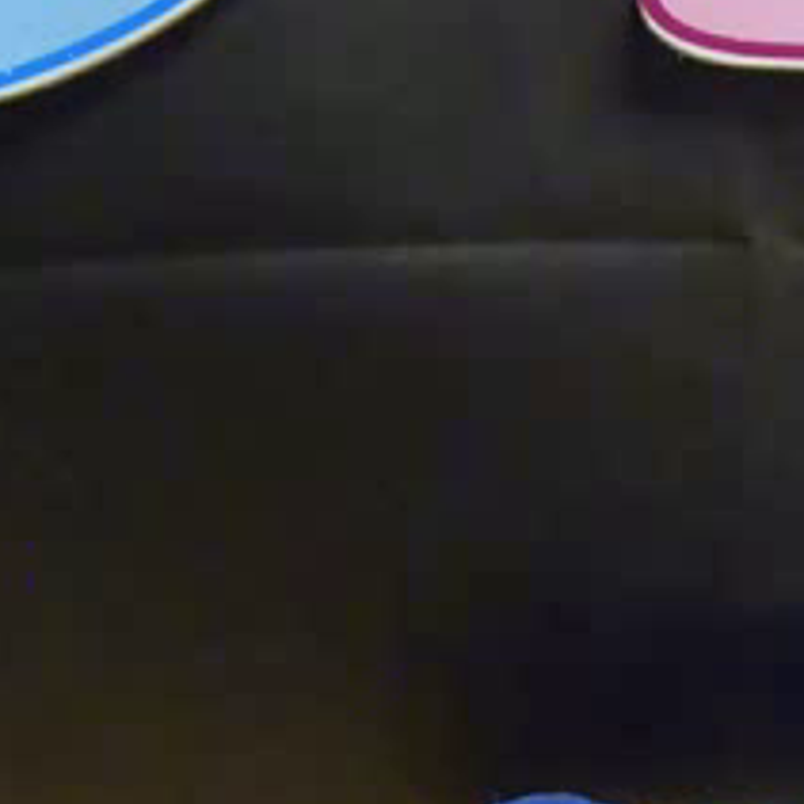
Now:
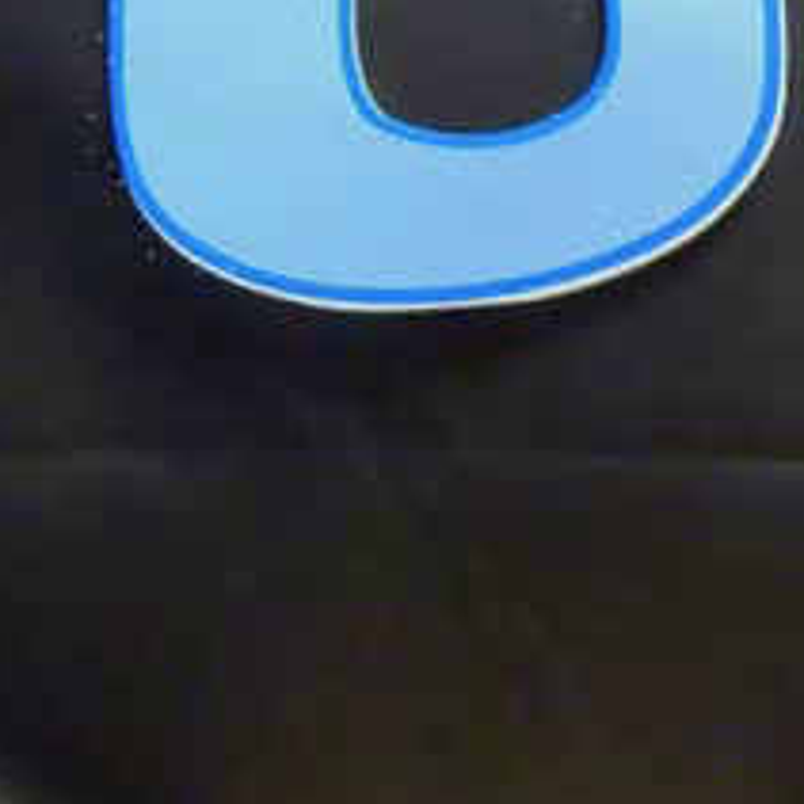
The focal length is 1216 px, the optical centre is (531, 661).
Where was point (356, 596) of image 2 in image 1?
out of view
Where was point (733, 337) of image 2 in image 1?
[246, 120]
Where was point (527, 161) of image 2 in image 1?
out of view
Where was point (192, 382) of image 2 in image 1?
out of view
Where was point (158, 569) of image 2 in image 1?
out of view
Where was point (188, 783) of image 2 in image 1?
out of view
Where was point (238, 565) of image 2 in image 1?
out of view
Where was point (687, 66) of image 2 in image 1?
out of view
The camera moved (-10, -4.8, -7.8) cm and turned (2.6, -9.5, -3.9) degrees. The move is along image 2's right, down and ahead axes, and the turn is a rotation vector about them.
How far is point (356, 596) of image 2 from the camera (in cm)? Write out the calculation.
In image 1: out of view, so can't triangulate
Estimated depth ≈ 53.5 cm
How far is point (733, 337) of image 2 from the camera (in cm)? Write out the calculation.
In image 1: (246, 120)
Lens distortion: too large to triangulate
Estimated depth ≈ 46.6 cm
